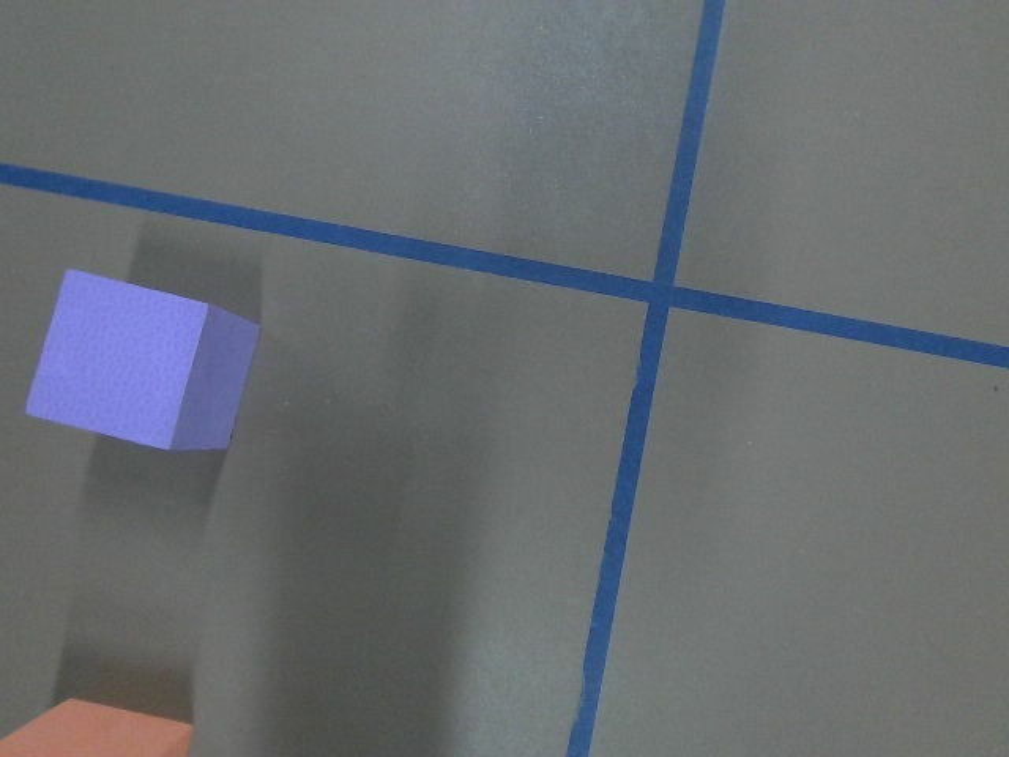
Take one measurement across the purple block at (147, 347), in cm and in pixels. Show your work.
Actual size ≈ 5.9 cm
Edges: (125, 439), (162, 292)
Size in the image = √((162 − 125)² + (439 − 292)²) = 152 px
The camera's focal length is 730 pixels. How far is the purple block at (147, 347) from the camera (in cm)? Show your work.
Depth = focal length × actual size / size in the image = 730 × 5.9 / 152 = 28.3 cm
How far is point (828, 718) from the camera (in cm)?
33.3
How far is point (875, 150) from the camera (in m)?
0.349
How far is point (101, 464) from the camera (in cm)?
34.4
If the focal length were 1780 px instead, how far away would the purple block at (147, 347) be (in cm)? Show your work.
Depth = focal length × actual size / size in the image = 1780 × 5.9 / 152 = 69.1 cm
